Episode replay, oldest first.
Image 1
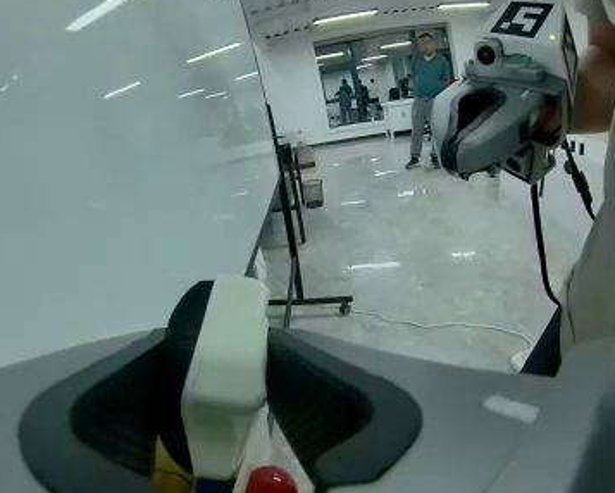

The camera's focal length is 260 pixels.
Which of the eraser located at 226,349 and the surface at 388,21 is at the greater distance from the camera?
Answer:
In terms of distance to the camera, between the eraser located at 226,349 and the surface at 388,21 the larger belongs to the surface at 388,21.
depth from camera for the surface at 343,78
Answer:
The distance between the lens and the surface at 343,78 is 424.8 centimetres.
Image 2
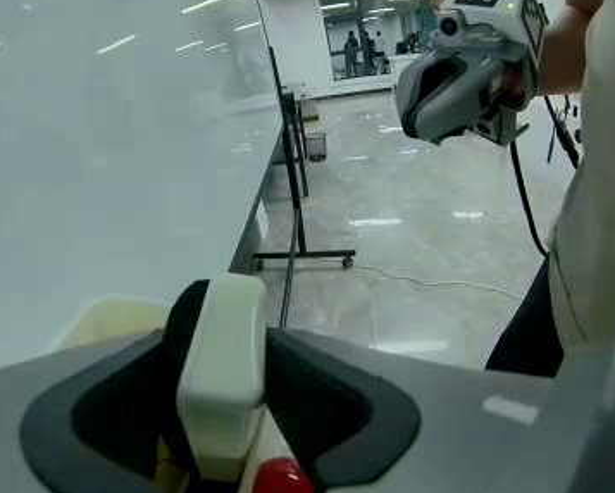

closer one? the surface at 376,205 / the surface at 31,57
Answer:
Looking at the surface at 376,205 and the surface at 31,57, the camera sits closer to the surface at 31,57.
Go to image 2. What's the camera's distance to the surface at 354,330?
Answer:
The z-distance from the camera to the surface at 354,330 is 122.4 centimetres.
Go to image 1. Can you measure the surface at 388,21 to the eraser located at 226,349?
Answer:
The vector from the surface at 388,21 to the eraser located at 226,349 has a length of 577.9 centimetres.
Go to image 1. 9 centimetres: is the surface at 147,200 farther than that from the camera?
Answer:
yes
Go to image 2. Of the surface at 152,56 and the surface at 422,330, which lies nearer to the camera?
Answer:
Depth-wise, of the surface at 152,56 and the surface at 422,330, the nearer is the surface at 152,56.
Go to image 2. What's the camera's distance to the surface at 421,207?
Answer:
Relative to the camera, the surface at 421,207 sits at a depth of 194.1 centimetres.
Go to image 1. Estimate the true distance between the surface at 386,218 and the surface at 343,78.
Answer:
The distance of the surface at 386,218 from the surface at 343,78 is about 319.6 centimetres.
